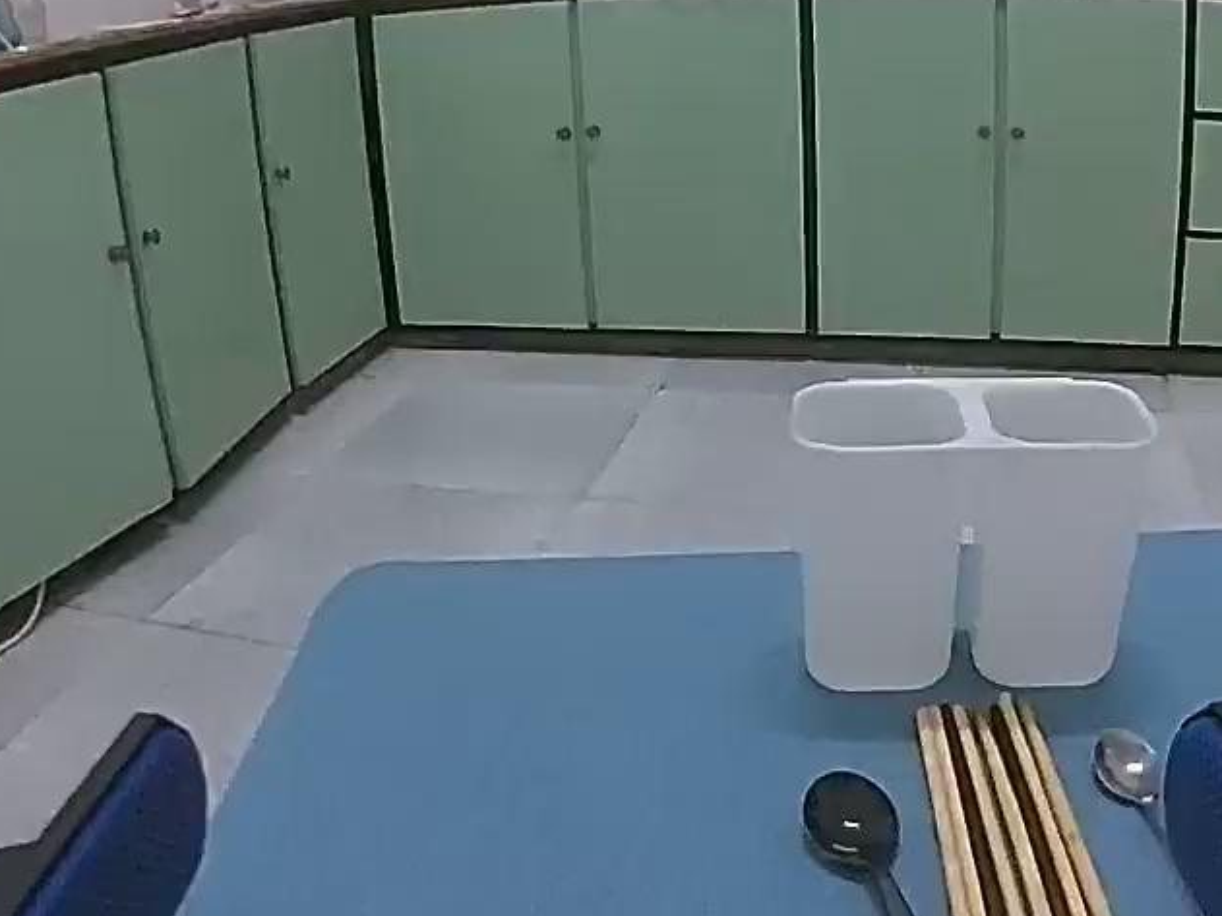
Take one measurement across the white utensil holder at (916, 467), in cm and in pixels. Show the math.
Real size ≈ 14.2 cm
Edges: (798, 534), (1135, 534)
Size in the image = 1135 − 798 = 337 px
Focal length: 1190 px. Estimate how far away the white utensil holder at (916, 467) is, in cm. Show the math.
Depth = focal length × real size ÷ size in the image = 1190 × 14.2 ÷ 337 = 50.1 cm
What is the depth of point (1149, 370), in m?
2.23
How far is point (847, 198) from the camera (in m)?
2.26
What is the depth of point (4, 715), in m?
1.29
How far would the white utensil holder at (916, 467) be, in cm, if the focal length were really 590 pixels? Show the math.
Depth = focal length × real size ÷ size in the image = 590 × 14.2 ÷ 337 = 24.9 cm
